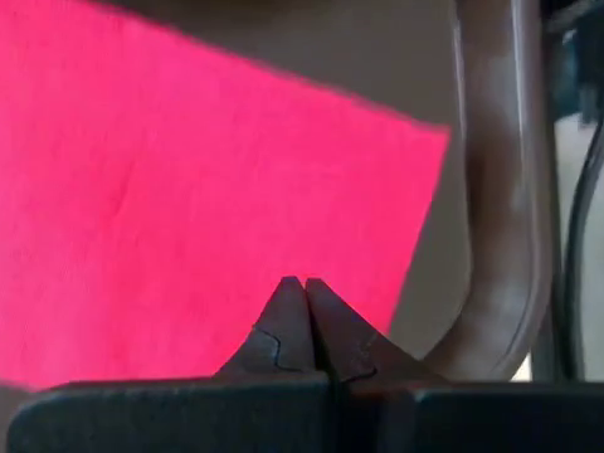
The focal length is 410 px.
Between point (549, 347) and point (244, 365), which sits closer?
point (244, 365)

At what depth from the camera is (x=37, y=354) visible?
4.78 inches

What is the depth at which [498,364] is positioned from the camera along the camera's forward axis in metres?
0.167

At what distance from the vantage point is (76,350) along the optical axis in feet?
0.409

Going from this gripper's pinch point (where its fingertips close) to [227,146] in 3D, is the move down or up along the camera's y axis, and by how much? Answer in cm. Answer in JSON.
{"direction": "up", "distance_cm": 4.7}

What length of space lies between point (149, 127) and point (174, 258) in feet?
0.142

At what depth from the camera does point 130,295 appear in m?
0.129

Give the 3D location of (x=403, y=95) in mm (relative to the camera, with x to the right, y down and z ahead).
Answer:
(39, -51, 160)

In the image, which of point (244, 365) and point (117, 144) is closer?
point (244, 365)

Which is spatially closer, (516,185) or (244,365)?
(244,365)

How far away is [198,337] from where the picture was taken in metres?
0.135

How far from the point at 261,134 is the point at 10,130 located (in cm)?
7.8

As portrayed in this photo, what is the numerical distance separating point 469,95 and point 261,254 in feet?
0.344

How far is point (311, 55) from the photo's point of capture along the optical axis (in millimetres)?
149

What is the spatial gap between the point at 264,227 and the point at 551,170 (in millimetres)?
115

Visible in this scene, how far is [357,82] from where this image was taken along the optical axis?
155mm

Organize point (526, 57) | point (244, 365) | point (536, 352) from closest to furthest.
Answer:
point (244, 365) → point (526, 57) → point (536, 352)

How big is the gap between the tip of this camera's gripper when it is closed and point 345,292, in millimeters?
41

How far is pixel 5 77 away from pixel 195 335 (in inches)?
3.93

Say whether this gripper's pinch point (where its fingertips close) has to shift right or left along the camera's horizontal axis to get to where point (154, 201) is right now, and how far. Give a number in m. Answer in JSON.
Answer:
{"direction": "left", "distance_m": 0.051}

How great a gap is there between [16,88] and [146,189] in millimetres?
49

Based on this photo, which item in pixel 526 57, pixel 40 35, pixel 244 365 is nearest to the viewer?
pixel 244 365

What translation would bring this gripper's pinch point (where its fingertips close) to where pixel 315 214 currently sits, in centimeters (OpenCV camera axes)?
(0.2, -2.4, 3.5)

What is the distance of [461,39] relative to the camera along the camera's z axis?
0.539 feet

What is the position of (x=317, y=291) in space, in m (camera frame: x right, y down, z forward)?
(0.003, 0.015, 0.097)

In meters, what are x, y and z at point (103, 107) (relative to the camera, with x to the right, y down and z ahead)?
(-0.063, -0.038, 0.124)

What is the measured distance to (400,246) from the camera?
15.6cm
